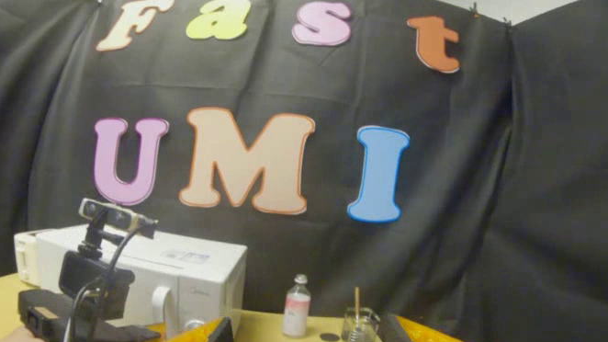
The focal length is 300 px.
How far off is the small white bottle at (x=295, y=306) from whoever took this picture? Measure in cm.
About 65.4 centimeters from the camera.
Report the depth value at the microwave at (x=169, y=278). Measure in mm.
Around 430 millimeters.
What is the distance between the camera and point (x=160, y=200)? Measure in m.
I'd estimate 0.796 meters.
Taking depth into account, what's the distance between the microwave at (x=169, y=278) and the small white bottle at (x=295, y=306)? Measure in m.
Around 0.353 meters, point to point.
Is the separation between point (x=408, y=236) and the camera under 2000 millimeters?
yes
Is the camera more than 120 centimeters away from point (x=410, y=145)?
no
